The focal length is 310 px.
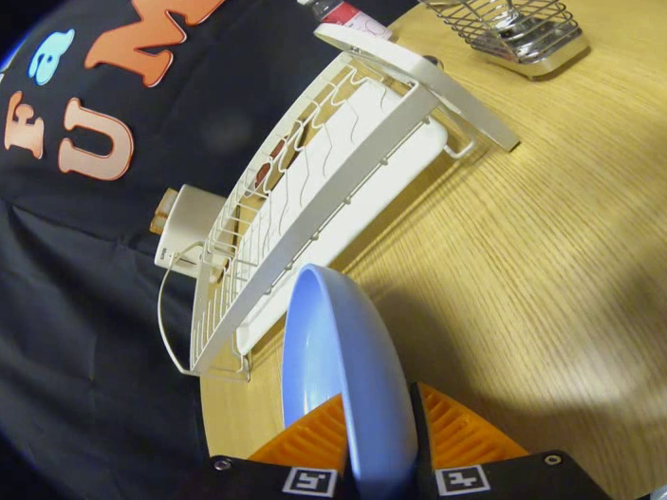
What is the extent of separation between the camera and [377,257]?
26.0 cm

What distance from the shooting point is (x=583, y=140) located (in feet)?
0.455

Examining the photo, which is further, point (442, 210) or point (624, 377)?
point (442, 210)

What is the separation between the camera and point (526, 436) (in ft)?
0.356

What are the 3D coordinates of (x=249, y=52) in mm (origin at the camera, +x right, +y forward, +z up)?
(-219, 559, 518)

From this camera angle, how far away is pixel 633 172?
0.347ft

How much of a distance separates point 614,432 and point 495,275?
0.127m

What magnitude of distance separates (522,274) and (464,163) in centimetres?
11.4

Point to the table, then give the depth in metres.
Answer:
[622,240], 0.106 metres

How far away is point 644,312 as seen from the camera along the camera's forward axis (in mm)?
85

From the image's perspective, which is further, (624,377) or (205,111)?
(205,111)

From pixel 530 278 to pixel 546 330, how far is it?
0.118ft

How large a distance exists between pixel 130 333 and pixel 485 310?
3.673 ft

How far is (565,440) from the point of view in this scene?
0.090m

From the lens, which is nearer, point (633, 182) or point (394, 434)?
point (394, 434)

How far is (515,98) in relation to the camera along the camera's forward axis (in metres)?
0.194

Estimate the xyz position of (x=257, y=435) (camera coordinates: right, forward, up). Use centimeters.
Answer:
(-10.9, 32.2, -26.7)

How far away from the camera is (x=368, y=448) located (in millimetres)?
75
